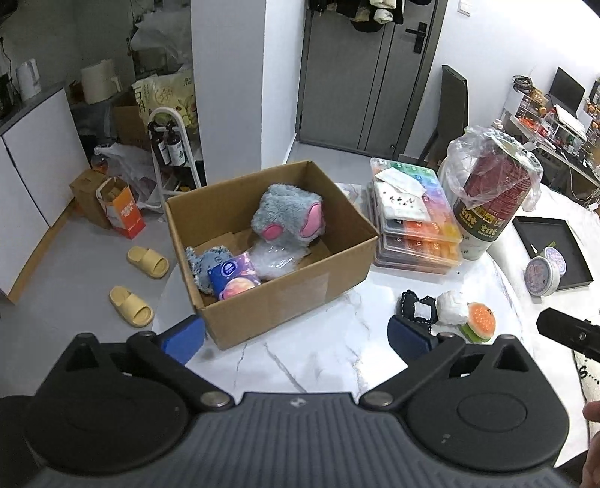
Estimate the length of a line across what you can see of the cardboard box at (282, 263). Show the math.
Real size ~ 18.1 cm
Edge pixels: (243, 176), (304, 312)
Apparent size = sqrt((304 - 243)**2 + (312 - 176)**2) = 149 px
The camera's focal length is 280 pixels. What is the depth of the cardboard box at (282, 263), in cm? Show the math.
Distance = focal length * real size / apparent size = 280 * 18.1 / 149 = 34.0 cm
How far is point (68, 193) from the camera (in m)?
1.224
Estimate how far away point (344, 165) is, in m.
1.785
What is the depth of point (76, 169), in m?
1.239
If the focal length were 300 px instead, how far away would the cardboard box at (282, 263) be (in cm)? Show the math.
Distance = focal length * real size / apparent size = 300 * 18.1 / 149 = 36.4 cm
